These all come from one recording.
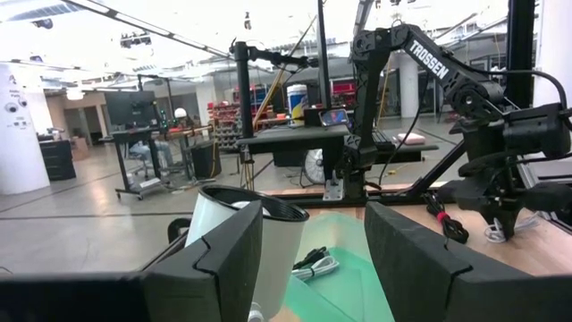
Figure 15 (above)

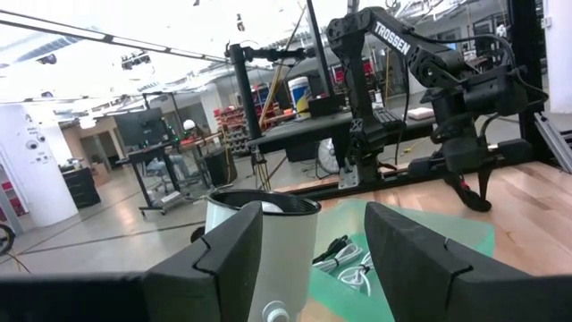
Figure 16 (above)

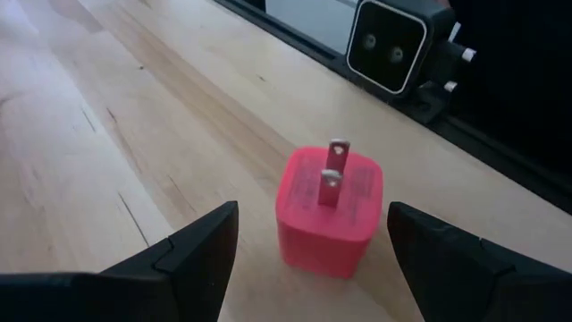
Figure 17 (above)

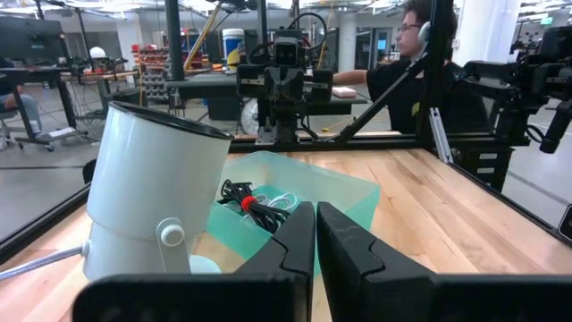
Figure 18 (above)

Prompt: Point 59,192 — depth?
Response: 6.9 ft.

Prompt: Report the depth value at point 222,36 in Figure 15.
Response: 14.8 ft.

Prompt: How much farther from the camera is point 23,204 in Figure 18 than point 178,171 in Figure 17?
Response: 5.9 ft.

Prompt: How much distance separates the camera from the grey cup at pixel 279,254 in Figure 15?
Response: 0.8 ft.

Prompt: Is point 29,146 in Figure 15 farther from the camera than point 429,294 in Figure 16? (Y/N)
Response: Y.

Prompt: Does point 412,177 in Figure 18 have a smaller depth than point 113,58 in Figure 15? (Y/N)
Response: Y.

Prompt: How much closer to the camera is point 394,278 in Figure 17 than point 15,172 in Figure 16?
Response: 11.9 ft.

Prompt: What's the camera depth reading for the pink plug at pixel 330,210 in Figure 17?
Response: 0.3 ft.

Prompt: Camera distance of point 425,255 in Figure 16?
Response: 0.2 ft.

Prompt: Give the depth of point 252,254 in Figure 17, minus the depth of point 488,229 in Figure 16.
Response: -0.8 ft.

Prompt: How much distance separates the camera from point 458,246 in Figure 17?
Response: 0.2 ft.

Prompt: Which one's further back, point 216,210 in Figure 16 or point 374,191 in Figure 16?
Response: Point 374,191 in Figure 16.

